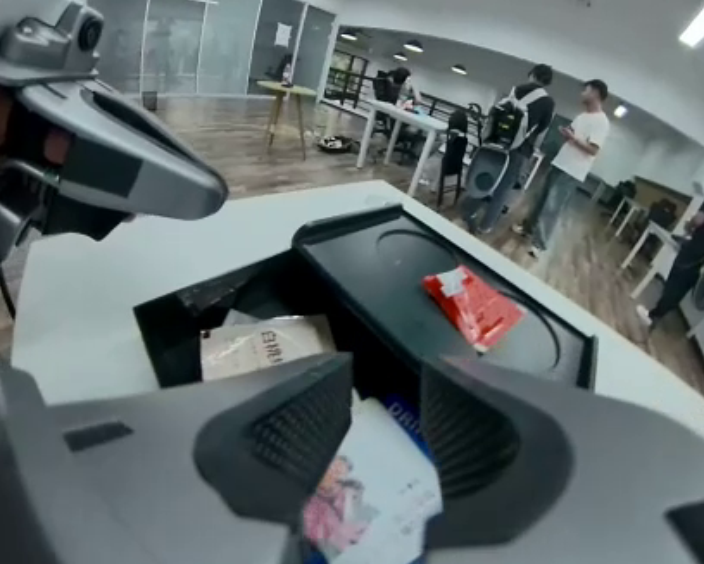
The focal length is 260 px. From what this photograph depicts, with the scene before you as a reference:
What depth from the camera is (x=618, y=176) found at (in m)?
3.072

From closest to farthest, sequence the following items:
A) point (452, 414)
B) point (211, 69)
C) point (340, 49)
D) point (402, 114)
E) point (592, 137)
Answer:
point (452, 414), point (592, 137), point (402, 114), point (211, 69), point (340, 49)

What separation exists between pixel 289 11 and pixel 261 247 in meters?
6.203

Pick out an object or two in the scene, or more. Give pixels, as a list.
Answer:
- white-and-blue packet (373, 495)

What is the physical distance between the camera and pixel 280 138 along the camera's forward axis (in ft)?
9.433

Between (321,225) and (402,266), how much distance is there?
7.6 centimetres

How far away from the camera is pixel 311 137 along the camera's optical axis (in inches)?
121.38

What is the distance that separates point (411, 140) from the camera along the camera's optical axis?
2841 mm

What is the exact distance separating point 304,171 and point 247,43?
3.904 m

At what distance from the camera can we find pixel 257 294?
21.6 centimetres

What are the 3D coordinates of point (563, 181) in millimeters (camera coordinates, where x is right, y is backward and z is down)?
(1723, -1602, -754)

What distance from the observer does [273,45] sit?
3.816 metres

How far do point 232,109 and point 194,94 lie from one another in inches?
43.28

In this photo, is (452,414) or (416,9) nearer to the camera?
(452,414)

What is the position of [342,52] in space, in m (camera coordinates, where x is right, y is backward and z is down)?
(-0.359, -4.226, -4.799)

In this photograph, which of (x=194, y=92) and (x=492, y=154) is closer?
(x=492, y=154)

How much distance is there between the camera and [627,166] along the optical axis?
9.337 ft

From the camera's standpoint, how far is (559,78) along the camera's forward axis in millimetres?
2425
